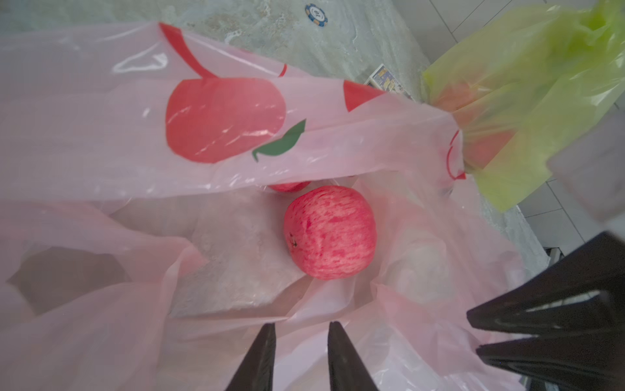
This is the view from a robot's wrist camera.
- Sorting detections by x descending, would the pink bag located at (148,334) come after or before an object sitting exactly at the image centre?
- after
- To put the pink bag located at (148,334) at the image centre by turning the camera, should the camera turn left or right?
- left
